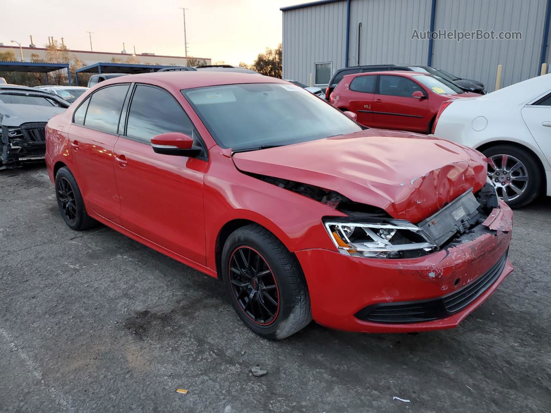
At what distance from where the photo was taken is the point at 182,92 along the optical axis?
10.7 feet

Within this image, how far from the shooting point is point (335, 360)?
2549 mm

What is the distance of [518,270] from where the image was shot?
142 inches

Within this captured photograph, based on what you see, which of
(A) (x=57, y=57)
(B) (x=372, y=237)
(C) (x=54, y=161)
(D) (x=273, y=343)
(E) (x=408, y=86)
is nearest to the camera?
(B) (x=372, y=237)

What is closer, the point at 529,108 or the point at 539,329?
the point at 539,329

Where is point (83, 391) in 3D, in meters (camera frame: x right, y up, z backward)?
(-1.04, -1.01, -2.35)

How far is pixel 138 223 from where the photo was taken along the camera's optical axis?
3.62 m

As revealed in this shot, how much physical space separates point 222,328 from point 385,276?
49.8 inches

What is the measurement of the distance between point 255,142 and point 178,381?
160cm

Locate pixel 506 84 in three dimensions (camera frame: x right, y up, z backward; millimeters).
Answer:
(8008, 4247, -15016)

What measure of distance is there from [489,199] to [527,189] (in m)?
2.49

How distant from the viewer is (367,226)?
2225 millimetres

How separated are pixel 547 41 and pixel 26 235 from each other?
15869 millimetres

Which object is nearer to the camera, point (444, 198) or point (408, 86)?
point (444, 198)

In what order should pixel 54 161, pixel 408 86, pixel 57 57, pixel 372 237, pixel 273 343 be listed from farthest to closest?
pixel 57 57 > pixel 408 86 > pixel 54 161 > pixel 273 343 > pixel 372 237

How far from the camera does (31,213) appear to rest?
5.62 metres

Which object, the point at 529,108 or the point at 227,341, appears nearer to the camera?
the point at 227,341

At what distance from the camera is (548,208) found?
17.1ft

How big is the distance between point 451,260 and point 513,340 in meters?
0.88

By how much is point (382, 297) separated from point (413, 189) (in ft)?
1.97

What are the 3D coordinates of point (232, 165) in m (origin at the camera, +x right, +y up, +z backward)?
(-0.27, 0.26, -2.77)

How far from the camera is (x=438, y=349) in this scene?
262cm

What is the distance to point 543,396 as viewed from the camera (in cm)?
220
